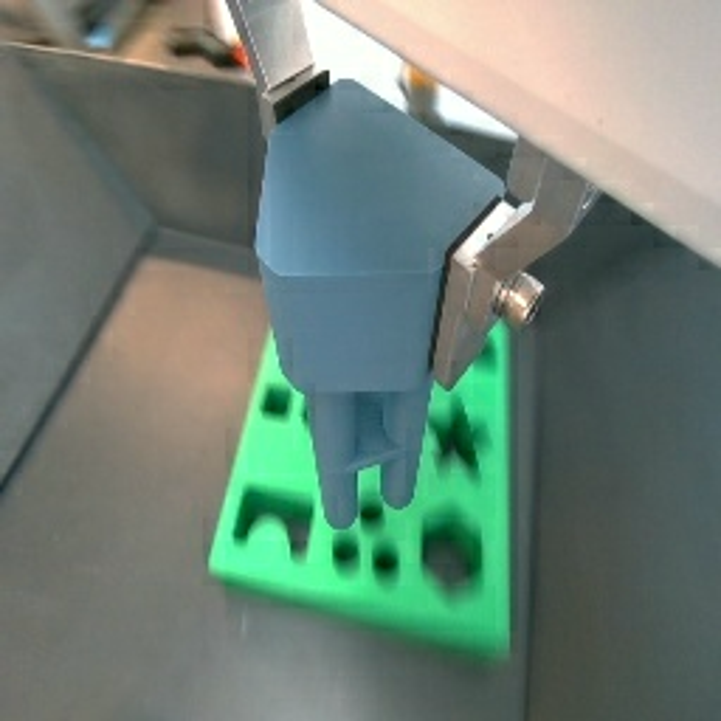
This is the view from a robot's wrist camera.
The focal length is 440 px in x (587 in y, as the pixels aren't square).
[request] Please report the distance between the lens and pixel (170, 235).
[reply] 0.576 m
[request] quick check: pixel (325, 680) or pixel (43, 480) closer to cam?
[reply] pixel (325, 680)
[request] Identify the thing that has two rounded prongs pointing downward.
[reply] a blue peg-like block
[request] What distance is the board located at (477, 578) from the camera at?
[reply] 0.350 m
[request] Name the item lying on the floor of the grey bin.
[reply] a green board with holes
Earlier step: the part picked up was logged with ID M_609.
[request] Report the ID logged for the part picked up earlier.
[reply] M_609
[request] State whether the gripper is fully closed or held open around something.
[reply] held open around an object
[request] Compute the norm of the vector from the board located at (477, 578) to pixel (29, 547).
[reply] 0.398 m
